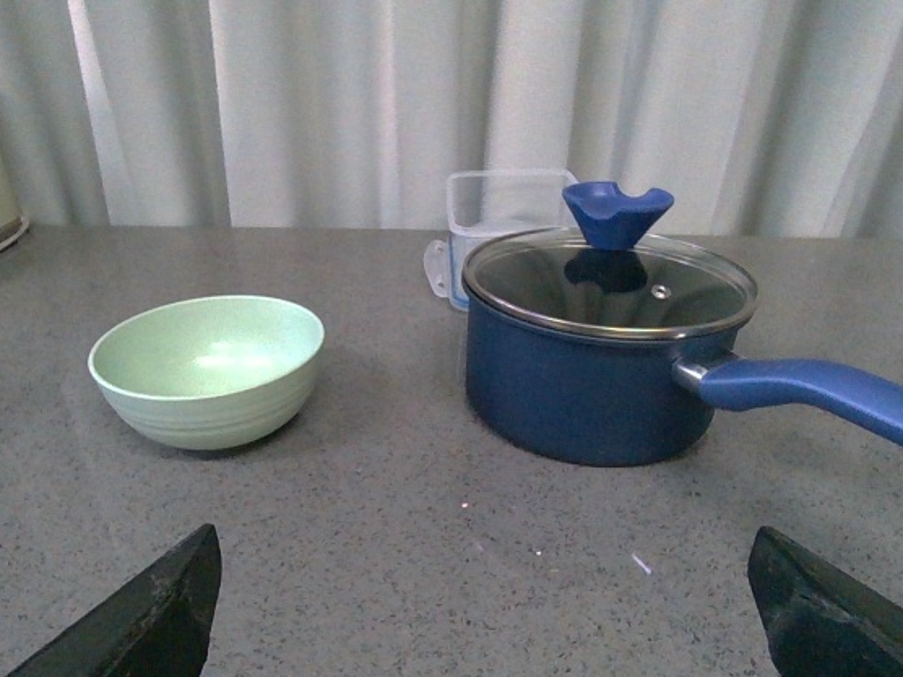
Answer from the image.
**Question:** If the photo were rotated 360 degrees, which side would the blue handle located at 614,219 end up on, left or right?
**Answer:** right

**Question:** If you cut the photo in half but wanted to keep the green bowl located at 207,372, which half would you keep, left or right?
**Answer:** left

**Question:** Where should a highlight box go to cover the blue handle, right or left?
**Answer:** right

